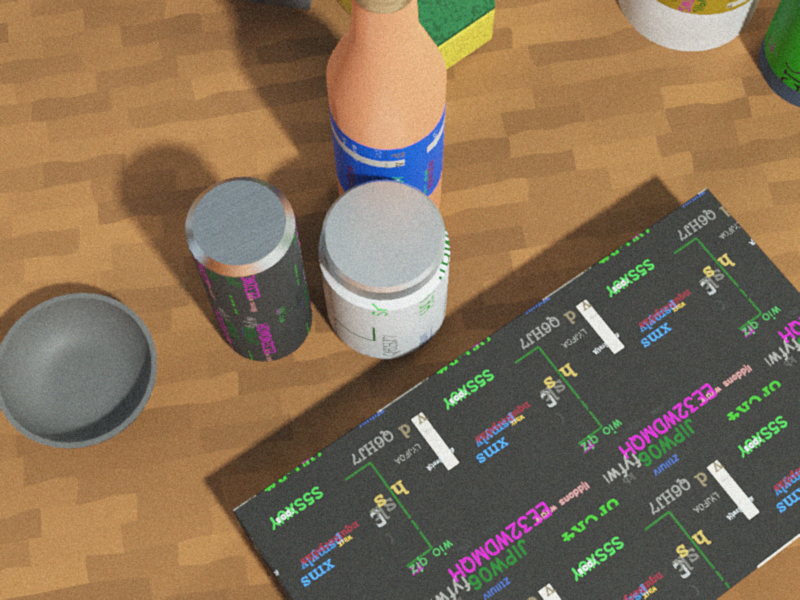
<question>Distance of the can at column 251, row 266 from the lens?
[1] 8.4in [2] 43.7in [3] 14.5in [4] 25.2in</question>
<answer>[4] 25.2in</answer>
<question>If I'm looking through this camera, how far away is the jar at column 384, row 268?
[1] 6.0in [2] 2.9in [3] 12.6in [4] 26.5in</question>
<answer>[4] 26.5in</answer>
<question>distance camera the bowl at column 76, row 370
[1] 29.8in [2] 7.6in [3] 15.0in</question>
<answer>[1] 29.8in</answer>
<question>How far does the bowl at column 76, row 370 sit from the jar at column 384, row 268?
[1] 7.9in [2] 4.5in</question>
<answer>[1] 7.9in</answer>
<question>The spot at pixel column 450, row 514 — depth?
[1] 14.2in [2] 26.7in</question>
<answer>[2] 26.7in</answer>
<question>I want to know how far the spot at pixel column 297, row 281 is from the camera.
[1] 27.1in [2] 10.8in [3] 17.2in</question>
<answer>[1] 27.1in</answer>
